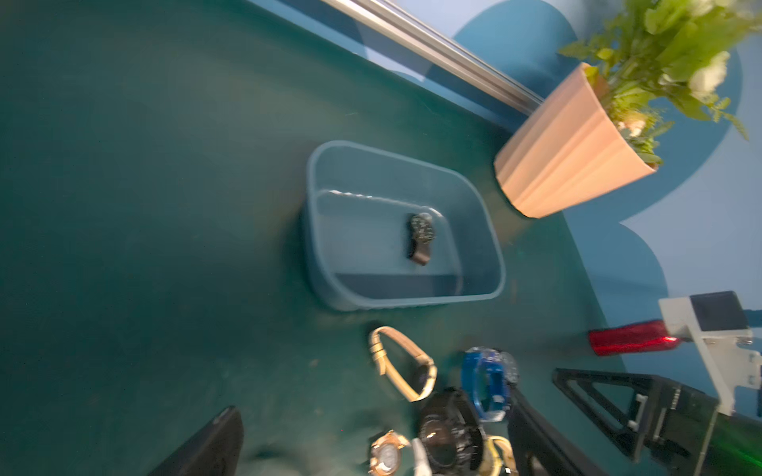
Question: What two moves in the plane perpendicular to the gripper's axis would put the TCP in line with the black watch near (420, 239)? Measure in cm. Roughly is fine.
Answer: 6 cm to the right, 5 cm down

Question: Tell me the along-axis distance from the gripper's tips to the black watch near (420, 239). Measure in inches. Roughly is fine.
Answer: 10 in

